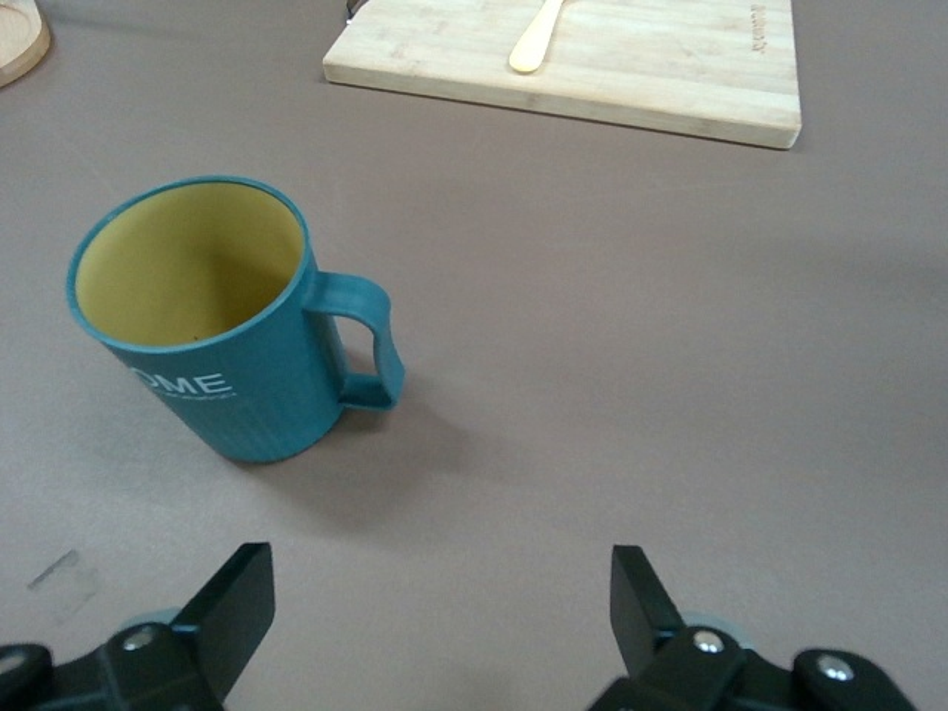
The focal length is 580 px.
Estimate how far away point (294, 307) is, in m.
0.196
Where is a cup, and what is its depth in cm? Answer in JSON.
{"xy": [199, 282], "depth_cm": 25.4}
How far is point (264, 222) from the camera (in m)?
0.232
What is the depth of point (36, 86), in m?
0.421
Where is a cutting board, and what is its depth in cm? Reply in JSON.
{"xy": [696, 67], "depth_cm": 40.1}
